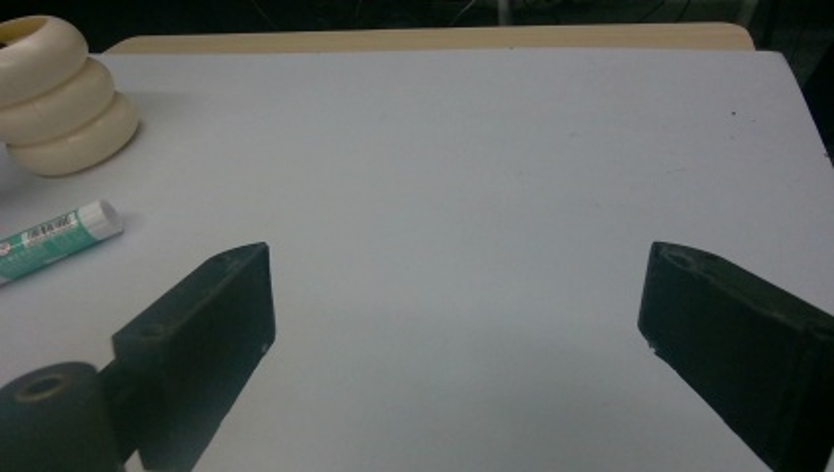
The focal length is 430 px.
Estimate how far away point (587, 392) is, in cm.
17.9
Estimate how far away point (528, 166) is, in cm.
27.9
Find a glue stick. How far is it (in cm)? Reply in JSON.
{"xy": [73, 231], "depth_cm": 28.1}
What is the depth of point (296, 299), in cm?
23.6
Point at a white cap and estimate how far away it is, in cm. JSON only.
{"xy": [99, 219], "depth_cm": 28.4}
